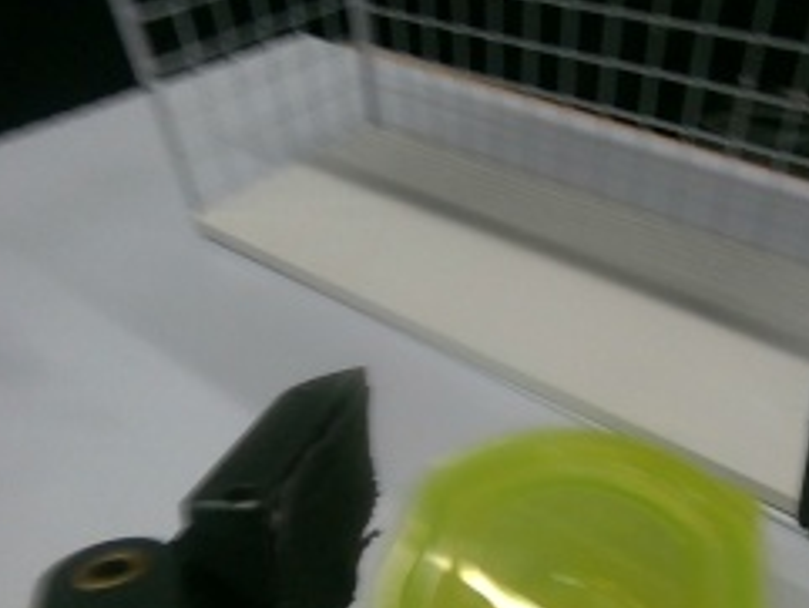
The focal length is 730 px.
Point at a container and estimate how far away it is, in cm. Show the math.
Position in the image: (575, 596)
Edges: (377, 599), (763, 599)
Span in pixels = 763 - 377 = 386 px
Actual span ≈ 10.2 cm
Depth = focal length · actual span / span in pixels = 730 · 10.2 / 386 = 19.3 cm
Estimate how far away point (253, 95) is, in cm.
59.3
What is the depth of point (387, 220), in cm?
43.1
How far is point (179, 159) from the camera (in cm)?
41.7
